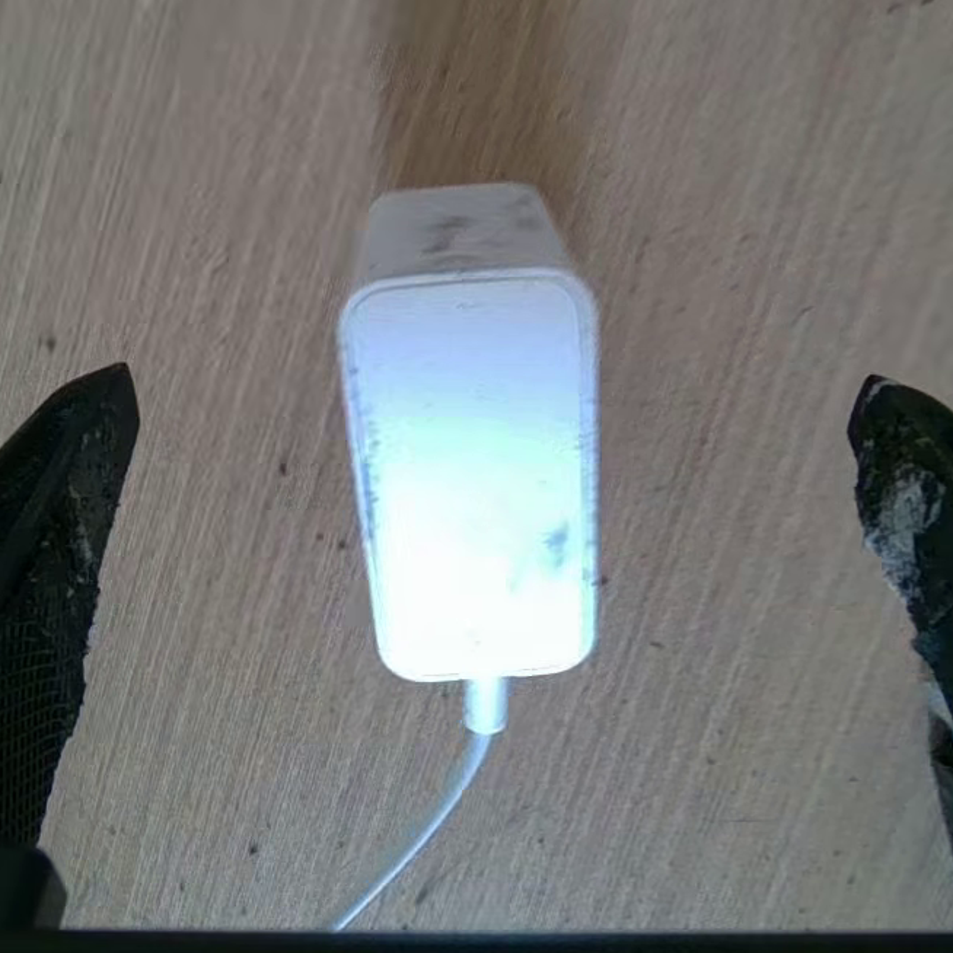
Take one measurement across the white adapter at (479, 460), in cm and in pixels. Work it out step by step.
Actual size ≈ 2.5 cm
Edges: (352, 467), (598, 454)
Size in pixels = √((598 - 352)² + (467 - 454)²) = 246 px
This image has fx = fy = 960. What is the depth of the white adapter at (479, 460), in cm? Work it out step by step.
Depth = focal length × actual size / size in pixels = 960 × 2.5 / 246 = 9.8 cm
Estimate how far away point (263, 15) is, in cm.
15.4
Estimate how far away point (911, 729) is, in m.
0.168
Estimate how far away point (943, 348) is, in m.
0.157
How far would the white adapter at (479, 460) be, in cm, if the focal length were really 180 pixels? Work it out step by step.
Depth = focal length × actual size / size in pixels = 180 × 2.5 / 246 = 1.8 cm
